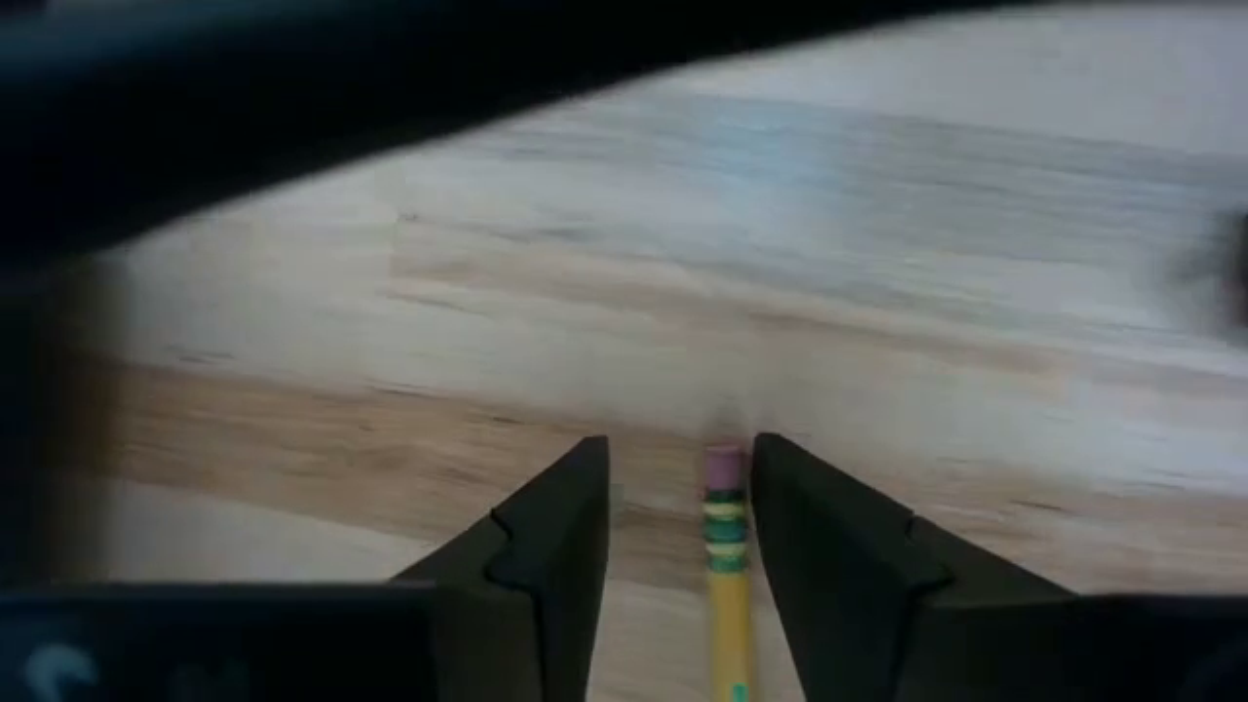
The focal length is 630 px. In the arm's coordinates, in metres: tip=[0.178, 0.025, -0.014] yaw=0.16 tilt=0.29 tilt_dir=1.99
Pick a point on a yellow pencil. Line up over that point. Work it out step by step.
Yellow pencil: pixel (726, 476)
Where the gripper would land: (686, 463)
Offset right in the image ≈ 0.007 m
Offset up in the image ≈ -0.002 m
Image right, in the arm's axes = (cos(yaw), sin(yaw)) = (cos(0.16), sin(0.16)) = (0.987, 0.159)
Image up, in the arm's axes = (-sin(yaw), cos(yaw)) = (-0.159, 0.987)
Move = offset right * image right + offset up * image up = 0.007 * (0.987, 0.159) + (-0.002) * (-0.159, 0.987) = (0.007, -0.001) m
New position = tip + move = (0.178, 0.025) + (0.007, -0.001) = (0.185, 0.024) m
Distance to move = sqrt(0.007^2 + (-0.001)^2) = 0.007 m
Lined up already (within 0.02 m)? 0.007 < 0.02, so yes
